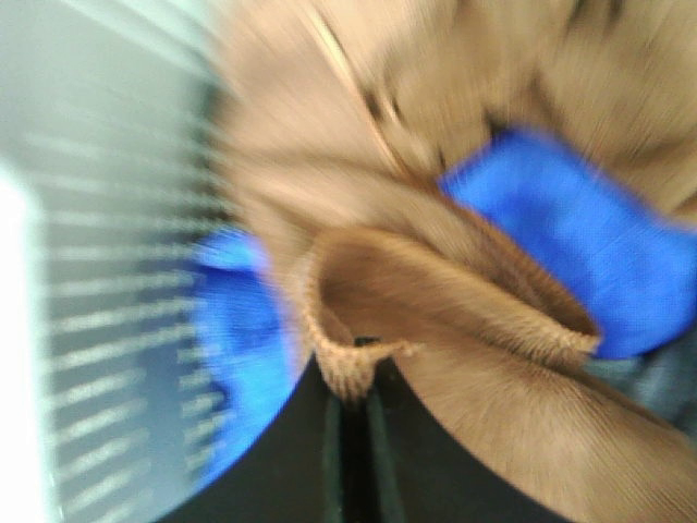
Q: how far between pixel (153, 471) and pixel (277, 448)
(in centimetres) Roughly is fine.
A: 13
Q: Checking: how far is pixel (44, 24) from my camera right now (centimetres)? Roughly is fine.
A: 15
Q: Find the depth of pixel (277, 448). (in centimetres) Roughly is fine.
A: 8
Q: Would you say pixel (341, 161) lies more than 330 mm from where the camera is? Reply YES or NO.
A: NO.
